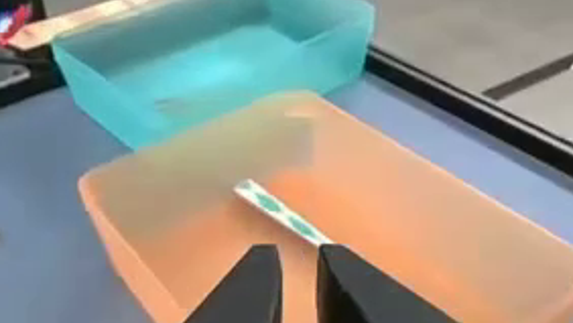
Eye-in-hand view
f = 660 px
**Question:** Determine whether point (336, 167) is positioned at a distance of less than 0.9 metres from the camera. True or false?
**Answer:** True.

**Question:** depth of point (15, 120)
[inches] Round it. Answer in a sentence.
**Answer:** Along the camera's viewing axis, point (15, 120) is 24 inches out.

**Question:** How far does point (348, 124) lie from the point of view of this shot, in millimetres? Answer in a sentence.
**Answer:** The distance from the camera to point (348, 124) is 460 millimetres.

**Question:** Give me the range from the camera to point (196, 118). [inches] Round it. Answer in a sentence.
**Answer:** Looking through the camera, point (196, 118) is about 20 inches away.

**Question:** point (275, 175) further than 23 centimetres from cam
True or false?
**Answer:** True.

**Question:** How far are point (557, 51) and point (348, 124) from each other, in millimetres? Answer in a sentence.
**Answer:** The actual distance between point (557, 51) and point (348, 124) is close to 2243 millimetres.

